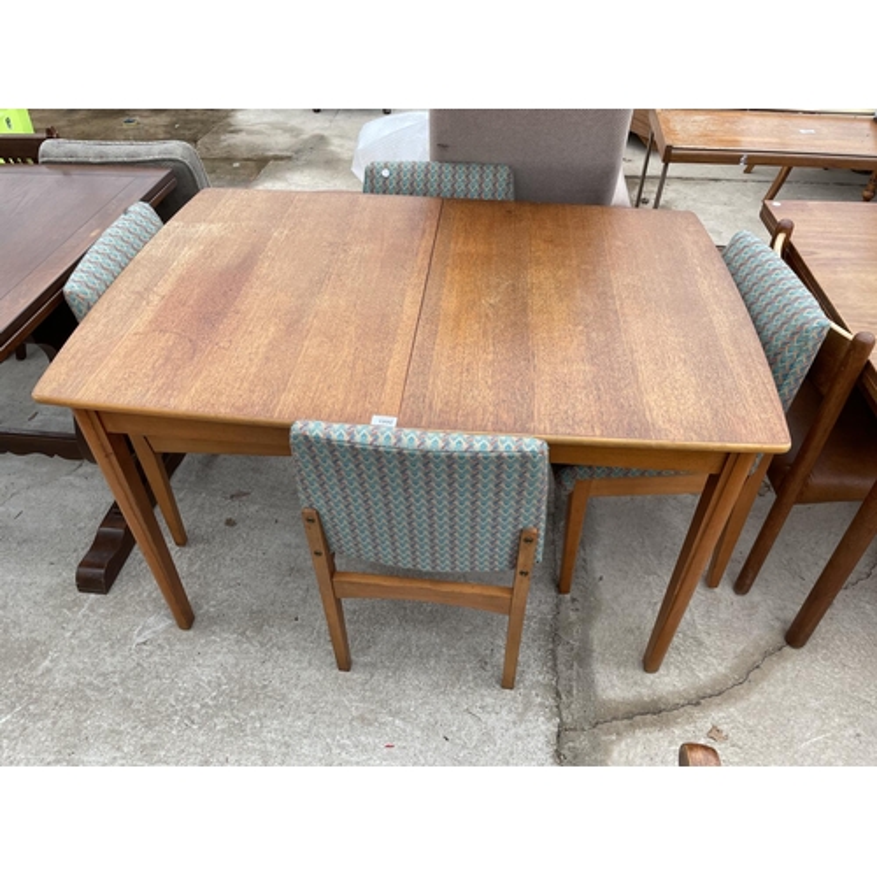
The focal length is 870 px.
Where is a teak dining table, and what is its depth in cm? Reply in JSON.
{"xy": [423, 342], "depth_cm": 159.1}
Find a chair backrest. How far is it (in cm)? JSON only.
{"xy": [421, 493], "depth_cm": 138.2}
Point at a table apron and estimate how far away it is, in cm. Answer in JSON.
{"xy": [278, 444], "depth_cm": 154.6}
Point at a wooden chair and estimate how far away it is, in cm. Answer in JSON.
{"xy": [786, 362], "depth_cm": 159.5}
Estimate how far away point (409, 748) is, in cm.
173.3
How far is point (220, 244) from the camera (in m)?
1.83
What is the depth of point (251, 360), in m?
1.54
